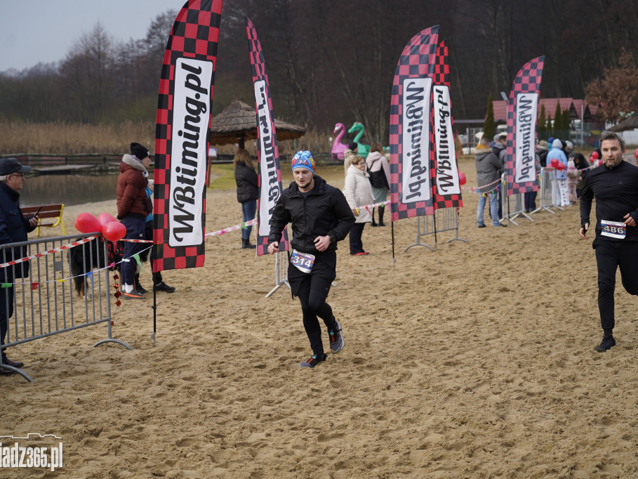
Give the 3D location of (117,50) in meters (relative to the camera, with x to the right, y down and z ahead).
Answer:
(-21.33, -19.96, 69.20)

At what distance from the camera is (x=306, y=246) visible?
590cm

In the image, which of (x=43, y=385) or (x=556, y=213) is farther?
(x=556, y=213)

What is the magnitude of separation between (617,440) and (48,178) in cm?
3605

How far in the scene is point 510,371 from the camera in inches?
228

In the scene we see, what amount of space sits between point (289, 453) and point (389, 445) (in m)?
0.68

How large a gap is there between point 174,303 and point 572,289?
529 cm

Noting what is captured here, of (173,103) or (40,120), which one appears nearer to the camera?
(173,103)

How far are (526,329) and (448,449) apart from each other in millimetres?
3084

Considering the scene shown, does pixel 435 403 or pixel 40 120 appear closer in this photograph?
pixel 435 403

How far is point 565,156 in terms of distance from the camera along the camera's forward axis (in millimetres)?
17581

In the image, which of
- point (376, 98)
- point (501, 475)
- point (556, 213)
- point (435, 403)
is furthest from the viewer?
point (376, 98)

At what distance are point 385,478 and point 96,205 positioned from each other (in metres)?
20.5

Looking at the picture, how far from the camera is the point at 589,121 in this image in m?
61.0

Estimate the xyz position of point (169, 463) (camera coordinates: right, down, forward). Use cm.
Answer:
(-96, 144, 419)

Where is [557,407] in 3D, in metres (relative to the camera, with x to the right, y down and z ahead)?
(1.79, 1.26, 4.94)

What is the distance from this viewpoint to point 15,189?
6.09 m

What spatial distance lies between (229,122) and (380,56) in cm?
3967

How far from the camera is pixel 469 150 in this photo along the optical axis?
47851 millimetres

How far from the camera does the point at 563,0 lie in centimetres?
6479

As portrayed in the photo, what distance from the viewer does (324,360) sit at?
244 inches

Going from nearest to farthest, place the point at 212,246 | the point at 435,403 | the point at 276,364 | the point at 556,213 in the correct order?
the point at 435,403 < the point at 276,364 < the point at 212,246 < the point at 556,213

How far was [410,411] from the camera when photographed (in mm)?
4987
